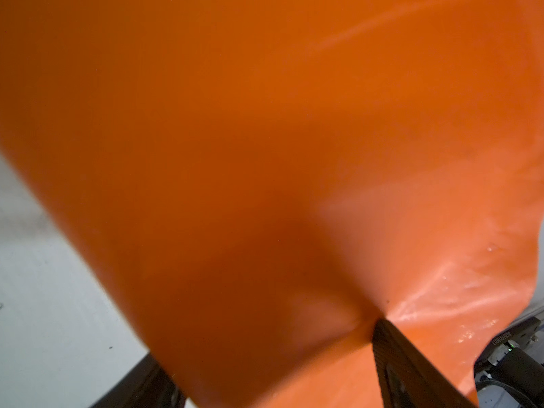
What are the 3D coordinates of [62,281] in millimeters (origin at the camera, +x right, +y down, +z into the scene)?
(-107, 37, 124)

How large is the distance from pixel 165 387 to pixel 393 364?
0.251ft

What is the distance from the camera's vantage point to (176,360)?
82mm

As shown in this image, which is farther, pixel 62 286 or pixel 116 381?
pixel 116 381

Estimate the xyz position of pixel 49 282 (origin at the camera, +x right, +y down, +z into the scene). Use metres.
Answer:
(-0.112, 0.037, 0.122)

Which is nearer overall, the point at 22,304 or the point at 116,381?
the point at 22,304

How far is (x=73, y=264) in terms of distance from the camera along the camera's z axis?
122mm

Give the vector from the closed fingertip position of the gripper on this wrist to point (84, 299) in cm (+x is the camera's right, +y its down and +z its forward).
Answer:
(-10.7, -0.2, 3.6)

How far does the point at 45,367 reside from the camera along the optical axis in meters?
0.138

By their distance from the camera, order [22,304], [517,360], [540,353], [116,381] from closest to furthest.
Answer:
1. [22,304]
2. [116,381]
3. [517,360]
4. [540,353]

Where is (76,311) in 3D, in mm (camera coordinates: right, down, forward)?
(-106, 55, 132)

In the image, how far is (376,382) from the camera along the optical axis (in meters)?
0.148

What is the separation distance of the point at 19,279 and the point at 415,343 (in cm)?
20.7

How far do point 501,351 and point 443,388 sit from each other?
18.04 inches

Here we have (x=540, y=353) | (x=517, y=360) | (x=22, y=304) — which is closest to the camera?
(x=22, y=304)

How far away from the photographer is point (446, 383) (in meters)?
0.060

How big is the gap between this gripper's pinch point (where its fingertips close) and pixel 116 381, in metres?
0.137

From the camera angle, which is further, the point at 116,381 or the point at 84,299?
the point at 116,381

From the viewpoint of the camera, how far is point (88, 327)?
13.7 centimetres

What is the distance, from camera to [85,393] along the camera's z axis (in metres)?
0.153

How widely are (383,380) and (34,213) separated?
0.533 ft

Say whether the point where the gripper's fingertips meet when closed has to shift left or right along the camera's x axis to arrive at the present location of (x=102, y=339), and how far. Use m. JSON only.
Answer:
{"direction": "left", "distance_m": 0.106}

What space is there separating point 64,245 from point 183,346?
0.263 feet

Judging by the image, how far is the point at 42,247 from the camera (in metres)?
0.115

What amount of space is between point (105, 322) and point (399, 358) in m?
0.154

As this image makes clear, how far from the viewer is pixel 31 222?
0.362 ft
